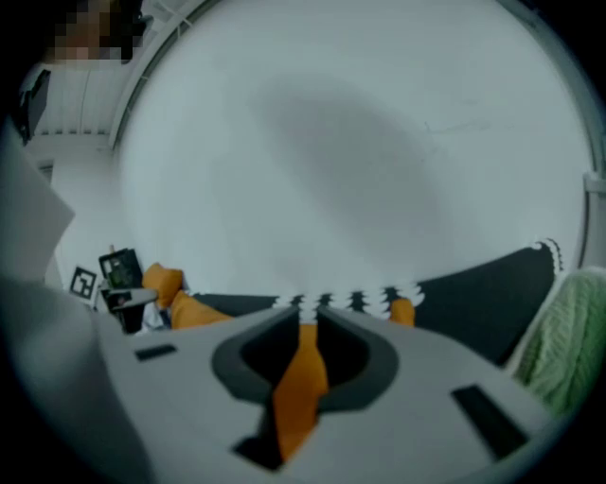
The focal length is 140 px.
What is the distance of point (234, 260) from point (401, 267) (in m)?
0.426

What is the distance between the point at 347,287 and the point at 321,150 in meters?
0.291

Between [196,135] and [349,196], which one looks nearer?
[349,196]

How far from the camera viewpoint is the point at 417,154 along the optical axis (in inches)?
8.00

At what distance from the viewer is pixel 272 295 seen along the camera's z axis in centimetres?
35.9

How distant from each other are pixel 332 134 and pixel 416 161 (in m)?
0.166

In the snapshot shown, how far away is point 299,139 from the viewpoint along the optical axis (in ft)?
0.872

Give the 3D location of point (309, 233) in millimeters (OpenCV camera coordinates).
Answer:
(3, -10, 301)

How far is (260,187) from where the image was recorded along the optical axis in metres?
0.316

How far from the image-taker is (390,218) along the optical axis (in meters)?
0.244

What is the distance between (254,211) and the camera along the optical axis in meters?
0.335

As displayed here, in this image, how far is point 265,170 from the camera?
0.304m

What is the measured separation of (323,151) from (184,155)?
523mm

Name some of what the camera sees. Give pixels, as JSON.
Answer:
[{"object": "orange cushion", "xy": [300, 378]}]

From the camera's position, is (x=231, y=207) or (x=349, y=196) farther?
(x=231, y=207)

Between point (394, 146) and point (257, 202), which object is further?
point (257, 202)

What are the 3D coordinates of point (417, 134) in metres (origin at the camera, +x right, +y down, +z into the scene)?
(0.204, -0.193, 0.193)

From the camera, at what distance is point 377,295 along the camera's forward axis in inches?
9.83
